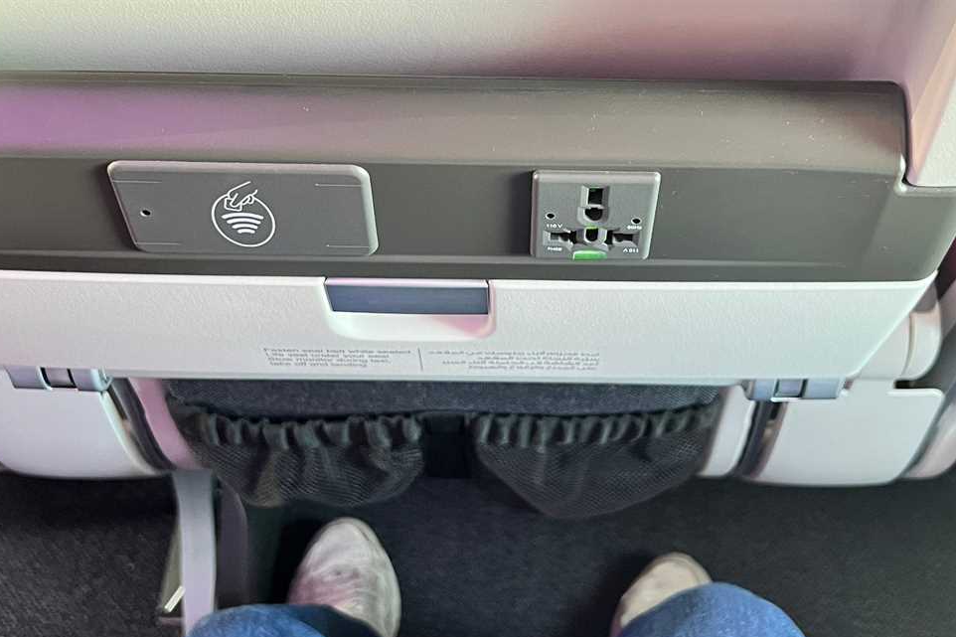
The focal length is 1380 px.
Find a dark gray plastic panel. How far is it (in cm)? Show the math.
Pixel: (247, 209)
Opposite edges: (120, 201), (372, 214)
Span in the image = √((372 - 120)² + (214 - 201)²) = 252 px
Real span ≈ 10.8 cm
Distance from the camera = focal length × real span / span in the image = 1380 × 10.8 / 252 = 59.1 cm
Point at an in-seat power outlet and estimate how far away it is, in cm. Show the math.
Pixel: (593, 214)
Opposite edges: (534, 218), (656, 212)
Span in the image = √((656 - 534)² + (218 - 212)²) = 122 px
Real span ≈ 5.2 cm
Distance from the camera = focal length × real span / span in the image = 1380 × 5.2 / 122 = 58.8 cm
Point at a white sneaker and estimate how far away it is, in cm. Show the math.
Pixel: (351, 576)
Opposite edges: (313, 539), (398, 627)
Span in the image = √((398 - 313)² + (627 - 539)²) = 122 px
Real span ≈ 9.1 cm
Distance from the camera = focal length × real span / span in the image = 1380 × 9.1 / 122 = 102.9 cm
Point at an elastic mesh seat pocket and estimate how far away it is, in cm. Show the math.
Pixel: (307, 456)
Opposite edges: (190, 445), (421, 466)
Span in the image = √((421 - 190)² + (466 - 445)²) = 232 px
Real span ≈ 13.8 cm
Distance from the camera = focal length × real span / span in the image = 1380 × 13.8 / 232 = 82.1 cm
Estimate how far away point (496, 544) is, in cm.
107.1
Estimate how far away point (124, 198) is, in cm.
58.4
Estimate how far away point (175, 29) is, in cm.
57.5
